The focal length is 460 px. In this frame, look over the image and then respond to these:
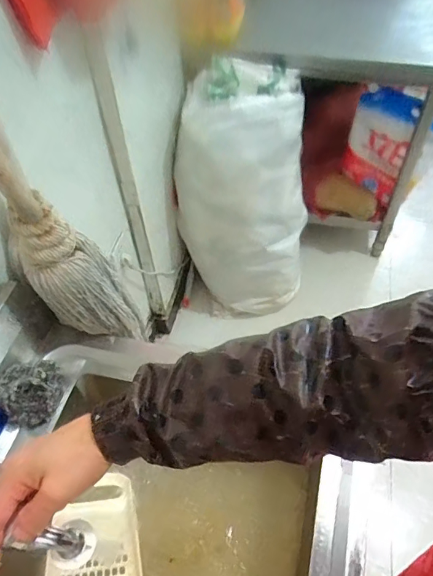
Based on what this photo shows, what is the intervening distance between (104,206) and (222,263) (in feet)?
1.672

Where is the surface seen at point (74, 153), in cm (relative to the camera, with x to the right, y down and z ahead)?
(-28.0, -26.5, 93.5)

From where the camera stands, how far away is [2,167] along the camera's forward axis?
1.780 feet

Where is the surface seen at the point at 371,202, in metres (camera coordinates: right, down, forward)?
(0.573, -0.314, 1.690)

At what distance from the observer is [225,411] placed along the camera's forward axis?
34.0 centimetres

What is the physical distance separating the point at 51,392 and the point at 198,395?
0.421 m

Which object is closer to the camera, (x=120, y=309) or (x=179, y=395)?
(x=179, y=395)

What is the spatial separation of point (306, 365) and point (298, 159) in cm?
110.2

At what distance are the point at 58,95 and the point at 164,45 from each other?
20.97 inches

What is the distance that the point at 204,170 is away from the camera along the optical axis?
124.9cm

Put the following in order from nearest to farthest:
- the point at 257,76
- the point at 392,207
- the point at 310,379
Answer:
the point at 310,379 → the point at 257,76 → the point at 392,207

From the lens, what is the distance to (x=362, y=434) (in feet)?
1.041

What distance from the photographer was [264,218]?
1383 millimetres

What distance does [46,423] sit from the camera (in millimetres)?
685

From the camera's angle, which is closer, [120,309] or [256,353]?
[256,353]

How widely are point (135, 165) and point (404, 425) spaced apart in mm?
1197

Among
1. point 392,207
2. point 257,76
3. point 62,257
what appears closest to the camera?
point 62,257

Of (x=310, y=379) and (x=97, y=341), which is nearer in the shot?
(x=310, y=379)

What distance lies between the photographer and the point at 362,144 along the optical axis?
152.0 cm

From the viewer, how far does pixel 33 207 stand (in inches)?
23.47

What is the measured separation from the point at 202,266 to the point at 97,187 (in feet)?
2.051

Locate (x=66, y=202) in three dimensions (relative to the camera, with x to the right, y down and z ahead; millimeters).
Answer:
(-303, -173, 951)

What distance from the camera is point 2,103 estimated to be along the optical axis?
699mm
